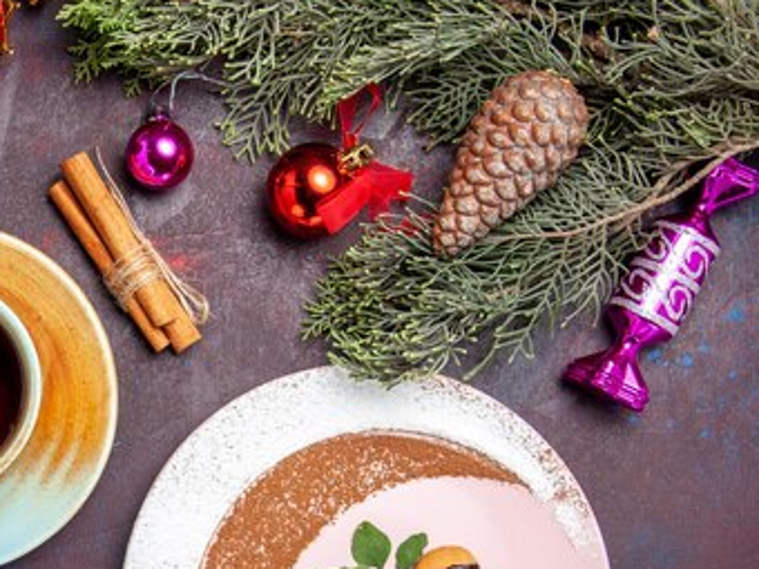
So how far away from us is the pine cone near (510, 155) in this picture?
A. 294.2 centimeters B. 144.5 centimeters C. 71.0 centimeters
C
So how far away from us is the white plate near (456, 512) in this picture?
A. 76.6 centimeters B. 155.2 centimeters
A
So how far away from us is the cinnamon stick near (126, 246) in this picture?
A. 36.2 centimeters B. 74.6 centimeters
B
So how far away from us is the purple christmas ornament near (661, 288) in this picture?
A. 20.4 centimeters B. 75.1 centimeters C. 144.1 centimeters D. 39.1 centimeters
B
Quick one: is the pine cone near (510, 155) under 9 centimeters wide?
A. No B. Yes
B
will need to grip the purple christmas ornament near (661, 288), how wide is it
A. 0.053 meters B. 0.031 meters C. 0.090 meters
B
